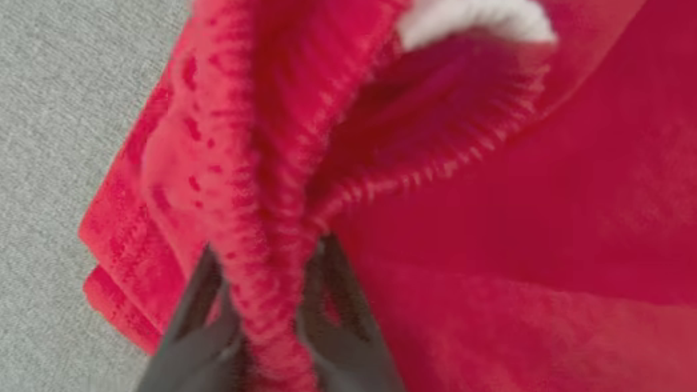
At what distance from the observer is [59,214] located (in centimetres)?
19.2

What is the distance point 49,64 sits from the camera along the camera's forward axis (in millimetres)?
192

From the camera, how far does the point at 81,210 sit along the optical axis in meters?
0.188

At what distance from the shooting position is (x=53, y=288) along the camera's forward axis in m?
0.194

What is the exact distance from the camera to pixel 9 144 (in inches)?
7.80

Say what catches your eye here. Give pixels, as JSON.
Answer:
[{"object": "cloth", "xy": [643, 295]}]

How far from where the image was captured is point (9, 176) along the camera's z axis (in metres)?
0.199

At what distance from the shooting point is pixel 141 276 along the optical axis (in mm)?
164
